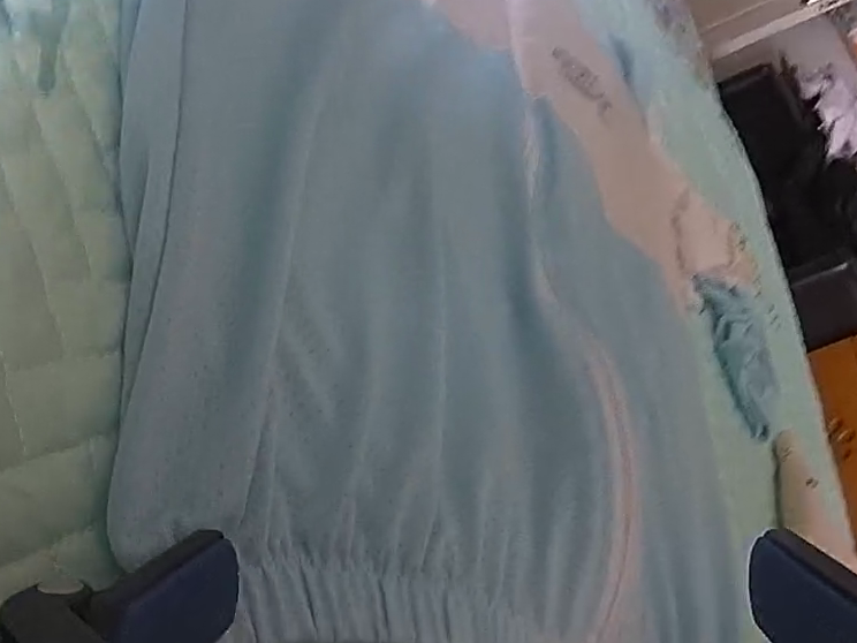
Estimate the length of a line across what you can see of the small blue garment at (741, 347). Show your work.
Real size ≈ 13.6 cm
Edge pixels: (722, 280), (768, 439)
Size in the image = sqrt((768 - 722)^2 + (439 - 280)^2) = 166 px
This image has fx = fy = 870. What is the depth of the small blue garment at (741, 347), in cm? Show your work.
Distance = focal length * real size / size in the image = 870 * 13.6 / 166 = 71.3 cm
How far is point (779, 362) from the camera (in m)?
0.836
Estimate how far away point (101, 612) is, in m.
0.095
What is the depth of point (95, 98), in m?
0.185
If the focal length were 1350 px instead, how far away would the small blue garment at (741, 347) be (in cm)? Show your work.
Distance = focal length * real size / size in the image = 1350 * 13.6 / 166 = 110.6 cm
